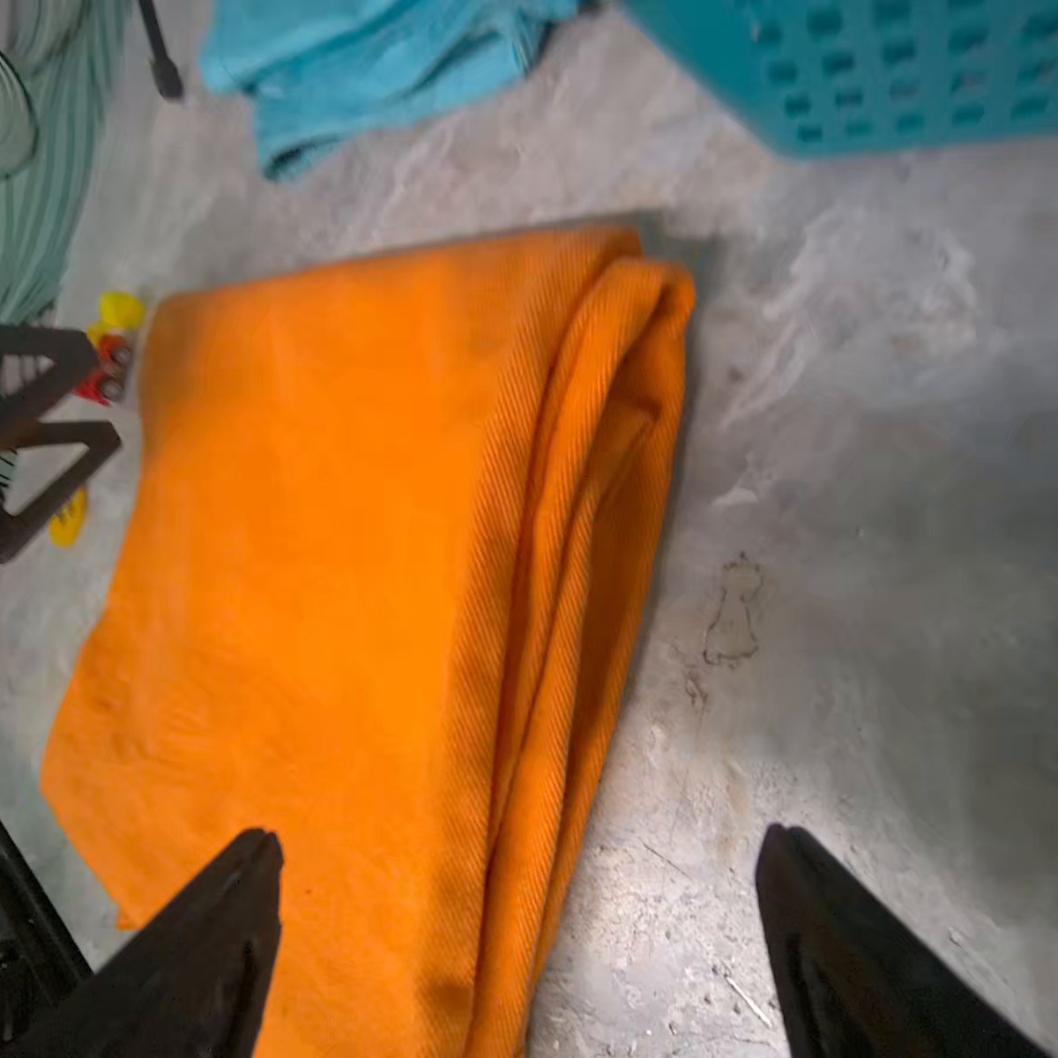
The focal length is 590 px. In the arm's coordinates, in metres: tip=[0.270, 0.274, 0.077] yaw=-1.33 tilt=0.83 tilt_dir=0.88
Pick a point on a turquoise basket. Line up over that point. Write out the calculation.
Turquoise basket: pixel (834, 75)
Spot straight below the gripper: (662, 772)
Offset right in the image ≈ 0.055 m
Offset up in the image ≈ 0.144 m
Image right, in the arm's axes = (cos(yaw), sin(yaw)) = (cos(-1.33), sin(-1.33)) = (0.238, -0.971)
Image up, in the arm's axes = (-sin(yaw), cos(yaw)) = (0.971, 0.238)
Move = offset right * image right + offset up * image up = 0.055 * (0.238, -0.971) + 0.144 * (0.971, 0.238) = (0.153, -0.019) m
Target = tip + move = (0.270, 0.274) + (0.153, -0.019) = (0.423, 0.255) m
Distance to move = sqrt(0.153^2 + (-0.019)^2) = 0.154 m
Lined up to begin with (within 0.02 m)? 0.154 >= 0.02, so no
